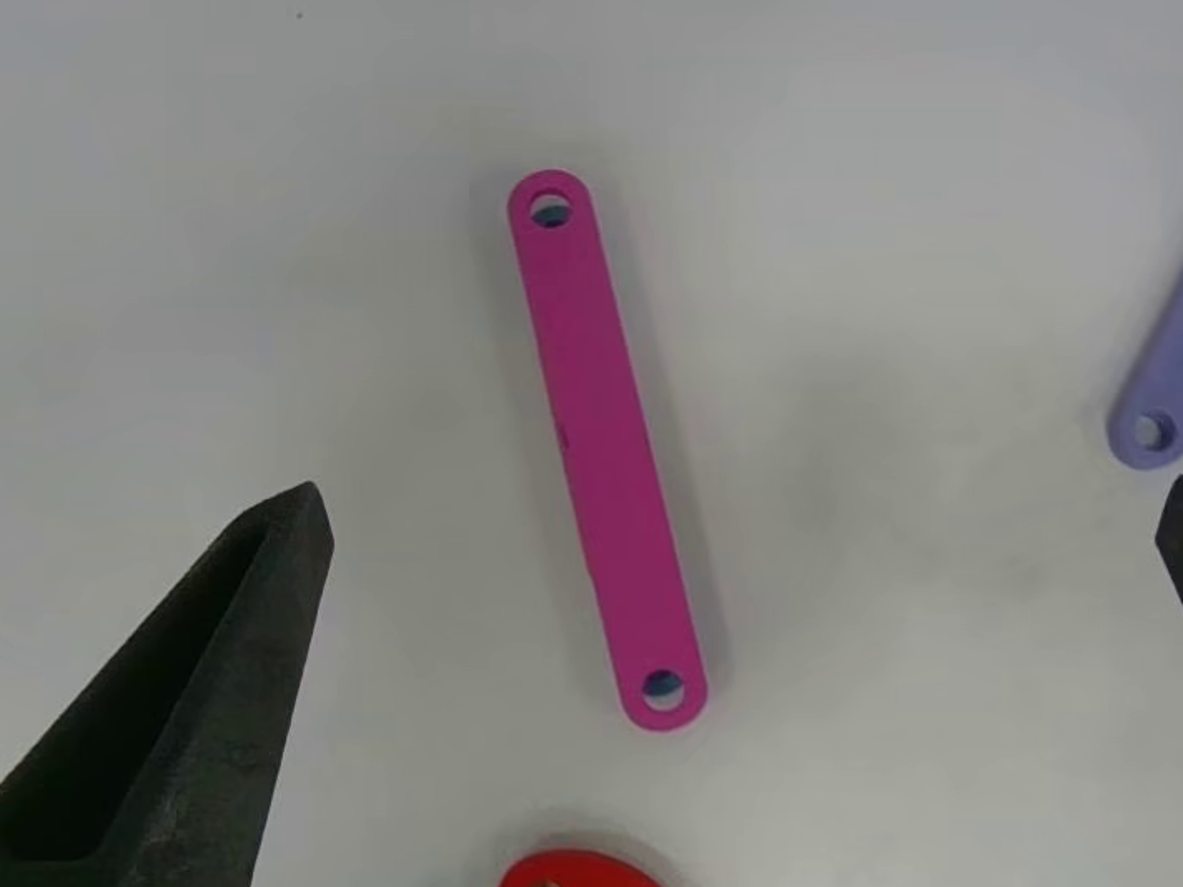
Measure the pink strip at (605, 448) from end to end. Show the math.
Physical size ≈ 13.1 cm
Edges: (540, 172), (671, 727)
Size in pixels = √((671 − 540)² + (727 − 172)²) = 570 px
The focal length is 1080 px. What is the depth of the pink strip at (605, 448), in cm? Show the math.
Depth = focal length × physical size / size in pixels = 1080 × 13.1 / 570 = 24.8 cm
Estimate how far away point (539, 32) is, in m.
0.266
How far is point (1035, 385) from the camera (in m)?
0.262
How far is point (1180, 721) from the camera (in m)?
0.256
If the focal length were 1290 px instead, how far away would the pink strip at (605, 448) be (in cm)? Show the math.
Depth = focal length × physical size / size in pixels = 1290 × 13.1 / 570 = 29.6 cm
